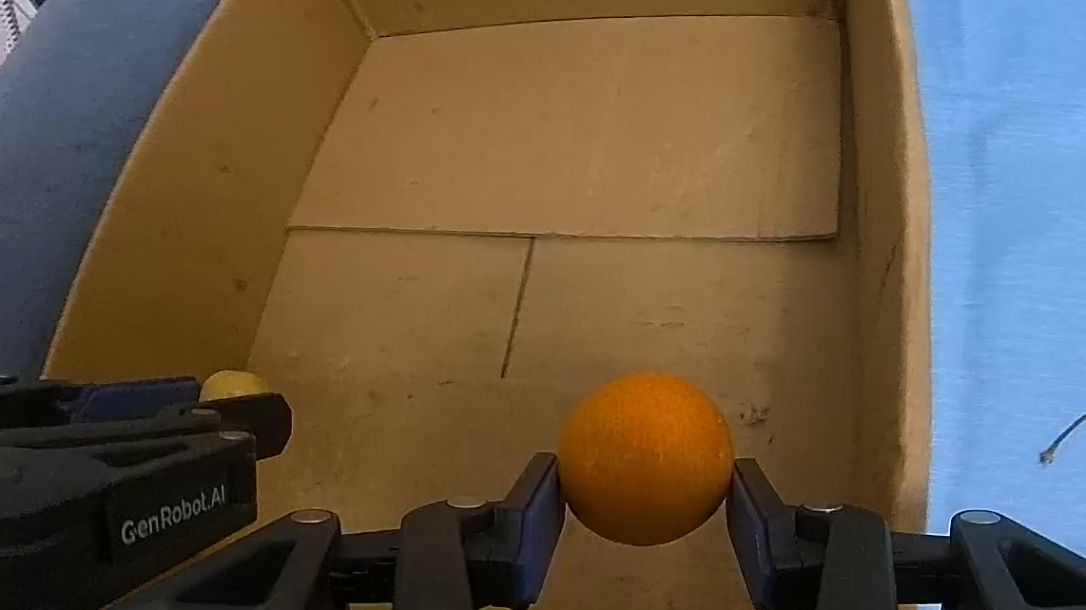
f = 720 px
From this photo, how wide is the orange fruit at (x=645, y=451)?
Approximately 3.3cm
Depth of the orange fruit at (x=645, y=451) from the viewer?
Approximately 12.7cm
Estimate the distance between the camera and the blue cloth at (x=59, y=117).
Approximately 25.0cm
